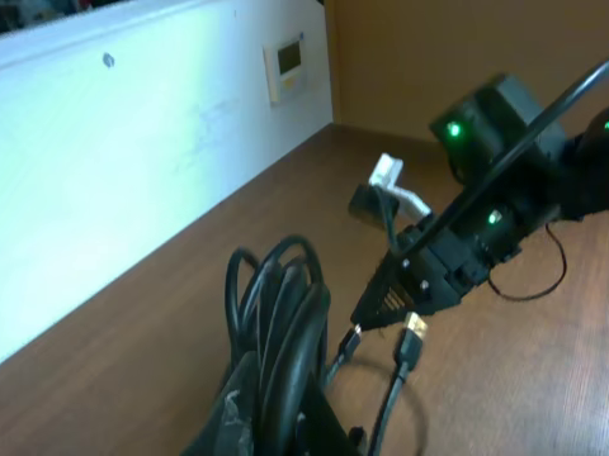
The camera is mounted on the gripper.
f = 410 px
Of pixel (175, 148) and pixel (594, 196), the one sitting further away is pixel (175, 148).
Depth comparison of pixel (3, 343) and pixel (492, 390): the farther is pixel (3, 343).
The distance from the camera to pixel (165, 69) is 0.667 metres.
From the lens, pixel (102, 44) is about 0.571 metres away.
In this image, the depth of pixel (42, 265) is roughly 0.590 metres.
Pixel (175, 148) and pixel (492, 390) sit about 0.614 metres from each other.
